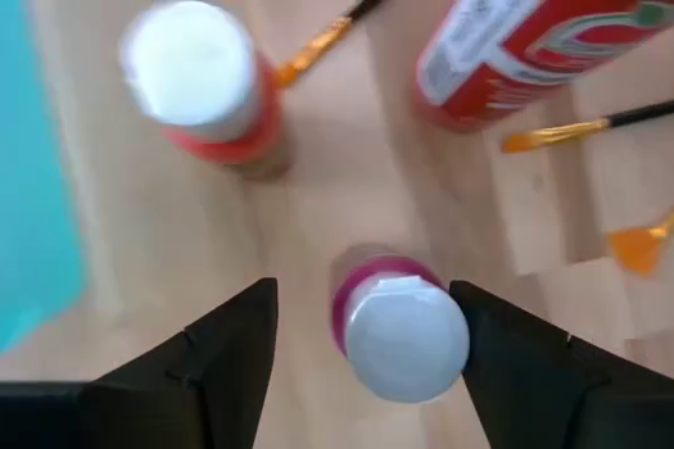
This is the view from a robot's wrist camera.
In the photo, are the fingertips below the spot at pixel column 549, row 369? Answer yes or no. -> No.
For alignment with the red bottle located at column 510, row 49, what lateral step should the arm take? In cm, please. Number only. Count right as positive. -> 3.7
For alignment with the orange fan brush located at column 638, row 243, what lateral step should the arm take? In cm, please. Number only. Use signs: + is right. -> 13.2
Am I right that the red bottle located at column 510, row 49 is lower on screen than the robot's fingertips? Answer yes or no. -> No.
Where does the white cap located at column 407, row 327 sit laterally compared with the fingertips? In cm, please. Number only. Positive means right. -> 0.7
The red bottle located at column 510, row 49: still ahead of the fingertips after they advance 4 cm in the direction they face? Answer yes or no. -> No.
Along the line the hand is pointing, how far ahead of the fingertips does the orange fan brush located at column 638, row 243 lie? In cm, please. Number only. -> 8.1
